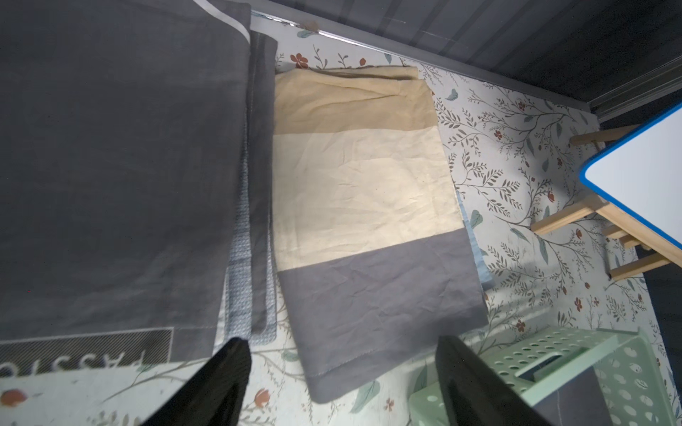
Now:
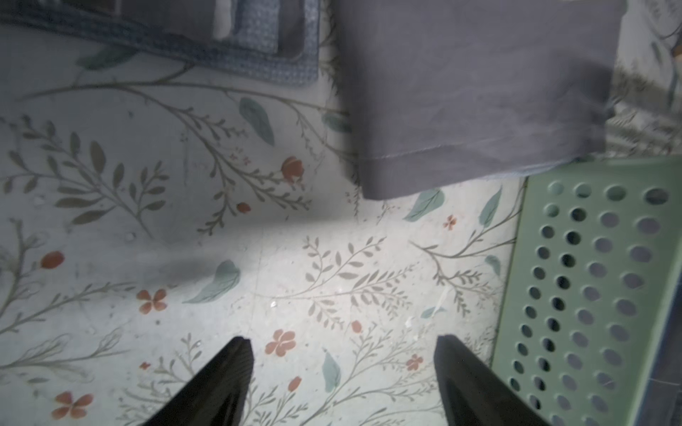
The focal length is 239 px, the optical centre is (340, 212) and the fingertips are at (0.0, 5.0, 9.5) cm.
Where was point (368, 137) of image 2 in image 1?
[306, 363]
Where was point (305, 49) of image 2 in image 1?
[268, 323]
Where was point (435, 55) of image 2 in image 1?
[343, 305]
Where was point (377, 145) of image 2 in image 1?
[311, 367]
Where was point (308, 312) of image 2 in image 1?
out of view
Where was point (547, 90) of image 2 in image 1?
[431, 289]
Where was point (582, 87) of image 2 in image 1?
[457, 280]
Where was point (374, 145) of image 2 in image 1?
[310, 368]
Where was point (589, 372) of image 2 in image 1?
out of view
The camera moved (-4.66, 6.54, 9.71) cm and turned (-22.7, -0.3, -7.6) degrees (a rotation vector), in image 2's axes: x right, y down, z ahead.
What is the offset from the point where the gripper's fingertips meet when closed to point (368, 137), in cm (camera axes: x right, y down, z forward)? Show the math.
In image 1: (306, 363)
Lens distortion: small, but non-square pixels can throw off triangulation
Estimated depth ≈ 11.6 cm
Right of the camera ≈ 1.4 cm
Down from the camera ≈ -3.4 cm
From the fingertips = (right, down, depth) - fingertips = (1.4, -3.4, 11.6) - (0.0, 5.0, 9.5) = (1.4, -8.4, 2.1) cm
Is that point where the fingertips would close? no
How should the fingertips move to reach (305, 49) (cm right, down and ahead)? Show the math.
In image 1: (268, 323)
Lens distortion: small, but non-square pixels can throw off triangulation
Estimated depth ≈ 11.1 cm
Right of the camera ≈ -1.6 cm
Down from the camera ≈ -7.1 cm
From the fingertips = (right, down, depth) - fingertips = (-1.6, -7.1, 11.1) - (0.0, 5.0, 9.5) = (-1.6, -12.1, 1.6) cm
Is that point where the fingertips would close? no
